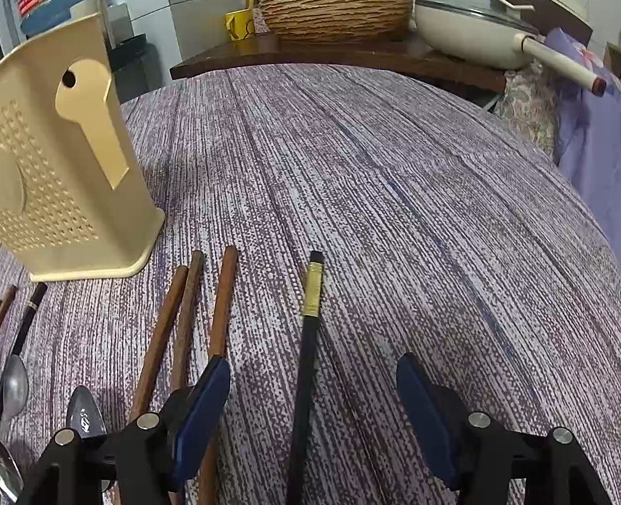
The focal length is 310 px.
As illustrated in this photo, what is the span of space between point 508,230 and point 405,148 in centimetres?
11.2

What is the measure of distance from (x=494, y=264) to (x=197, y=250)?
176 mm

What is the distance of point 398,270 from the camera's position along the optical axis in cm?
16.3

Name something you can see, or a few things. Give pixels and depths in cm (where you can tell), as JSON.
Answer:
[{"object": "gold band", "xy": [313, 290]}, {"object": "woven basket", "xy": [337, 13], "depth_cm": 50.3}, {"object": "pan", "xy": [468, 33], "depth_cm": 41.6}, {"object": "wooden shelf", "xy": [337, 56], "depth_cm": 53.9}]

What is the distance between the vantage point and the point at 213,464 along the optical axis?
10.1 cm

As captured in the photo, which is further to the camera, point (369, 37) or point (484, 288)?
point (369, 37)

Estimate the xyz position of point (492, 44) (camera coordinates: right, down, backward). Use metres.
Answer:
(0.334, -0.400, -0.409)

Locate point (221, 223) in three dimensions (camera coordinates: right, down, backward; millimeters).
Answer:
(-58, -20, -199)

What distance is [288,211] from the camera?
200 mm

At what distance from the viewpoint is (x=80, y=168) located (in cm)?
11.9

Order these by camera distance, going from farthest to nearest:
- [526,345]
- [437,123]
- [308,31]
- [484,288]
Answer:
1. [308,31]
2. [437,123]
3. [484,288]
4. [526,345]

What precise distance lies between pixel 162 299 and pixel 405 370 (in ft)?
0.441

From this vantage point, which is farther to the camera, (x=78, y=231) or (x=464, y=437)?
(x=78, y=231)

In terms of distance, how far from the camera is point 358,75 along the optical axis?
0.394 meters

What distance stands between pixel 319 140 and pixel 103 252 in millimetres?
195

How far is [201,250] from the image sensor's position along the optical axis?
18.4 cm

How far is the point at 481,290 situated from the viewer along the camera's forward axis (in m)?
0.150

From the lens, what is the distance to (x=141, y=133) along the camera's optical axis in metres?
0.331
